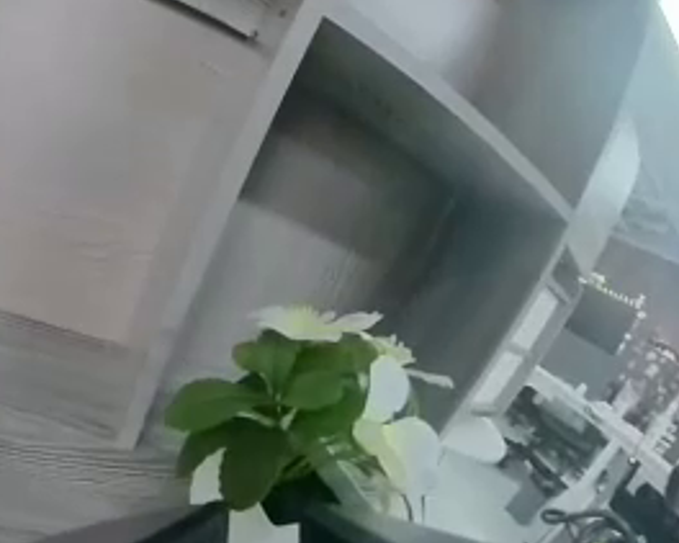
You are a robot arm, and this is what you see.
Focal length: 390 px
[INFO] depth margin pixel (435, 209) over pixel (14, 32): 8.5 inches
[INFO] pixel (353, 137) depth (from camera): 13.4 inches
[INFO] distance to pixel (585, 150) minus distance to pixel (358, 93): 1.7 inches
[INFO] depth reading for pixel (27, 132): 8.7 inches
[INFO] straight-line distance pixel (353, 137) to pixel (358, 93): 3.0 inches
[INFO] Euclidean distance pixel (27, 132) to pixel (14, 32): 2.9 inches
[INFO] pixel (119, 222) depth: 10.7 inches
